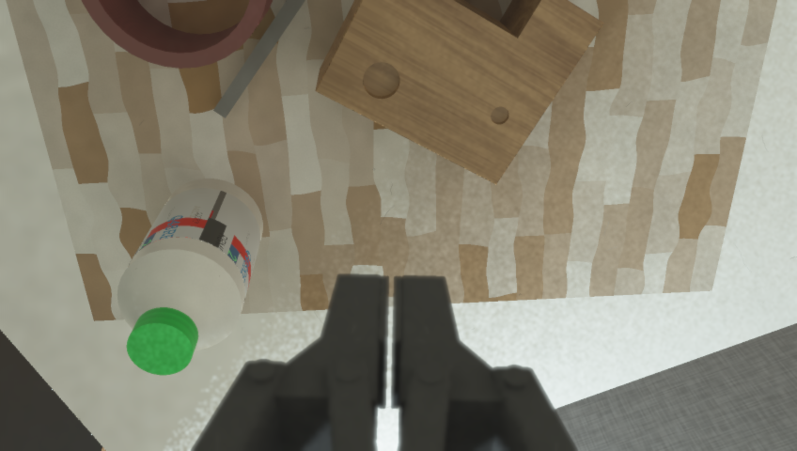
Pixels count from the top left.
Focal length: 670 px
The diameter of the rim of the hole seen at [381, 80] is 0.8 inches.
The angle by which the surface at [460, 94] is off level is 0°.
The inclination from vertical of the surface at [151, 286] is 35°.
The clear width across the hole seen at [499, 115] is 0.4 inches.
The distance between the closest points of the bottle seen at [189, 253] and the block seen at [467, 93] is 3.6 inches.
